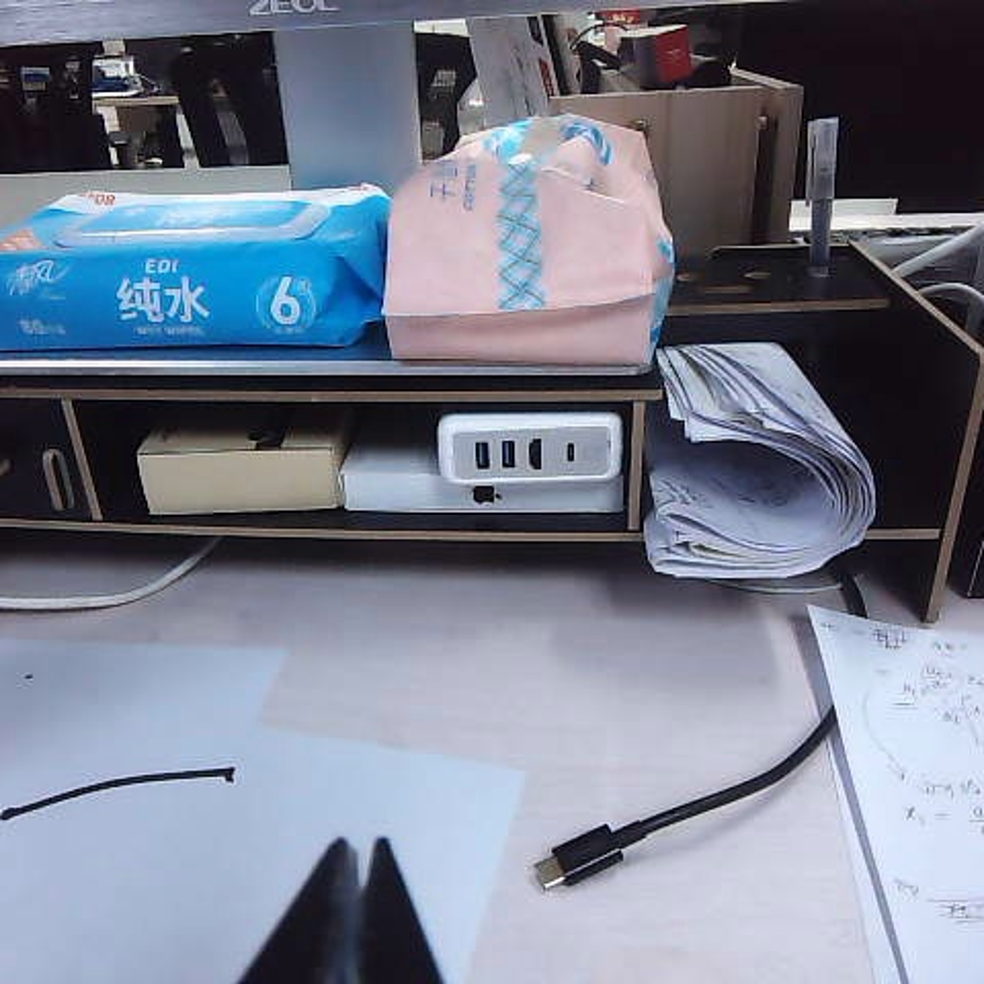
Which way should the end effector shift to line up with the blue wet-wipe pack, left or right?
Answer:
Going by the photo, left.
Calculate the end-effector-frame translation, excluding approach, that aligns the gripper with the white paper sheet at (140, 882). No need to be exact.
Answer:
You'd go 94 mm left and 182 mm down.
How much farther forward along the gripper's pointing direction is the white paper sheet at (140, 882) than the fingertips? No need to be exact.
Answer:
I'd say 125 mm.
